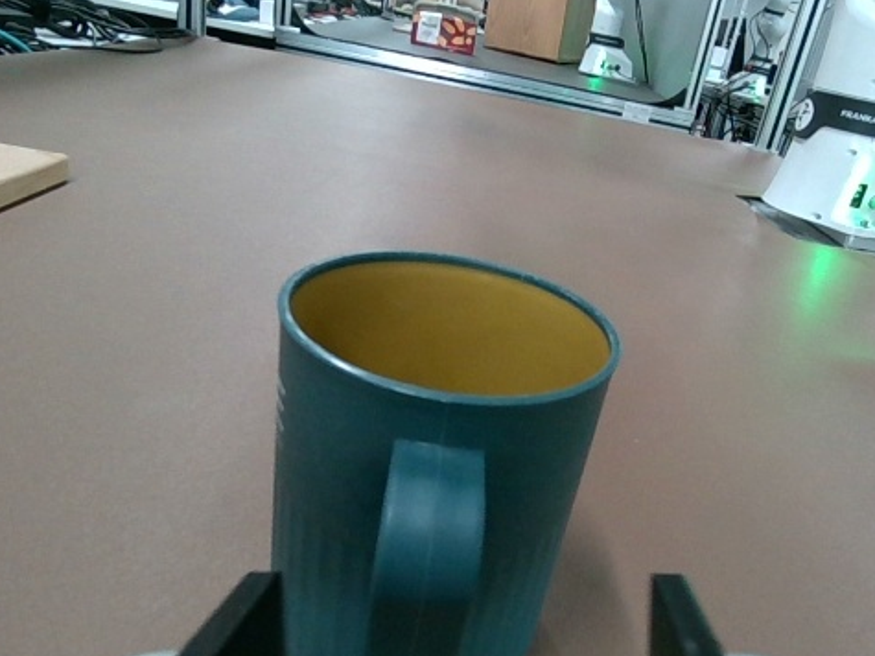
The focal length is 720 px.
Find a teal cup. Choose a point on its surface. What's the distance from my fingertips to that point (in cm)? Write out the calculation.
Where the fingertips would meet: at (467, 593), depth ≈ 16.4 cm
Teal cup: at (393, 522), depth ≈ 12.1 cm
Forward = object depth - fingertip depth = 12.1 - 16.4 = -4.3 cm
Right of the fingertips ≈ -1.0 cm
Down from the fingertips ≈ -2.8 cm
Straight-line distance = √(forward² + right² + down²) = √((-4.3)² + (-1.0)² + (-2.8)²) = 5.2 cm
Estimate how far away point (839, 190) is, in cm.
76.6
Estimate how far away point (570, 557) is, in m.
0.24
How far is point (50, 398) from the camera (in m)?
0.27
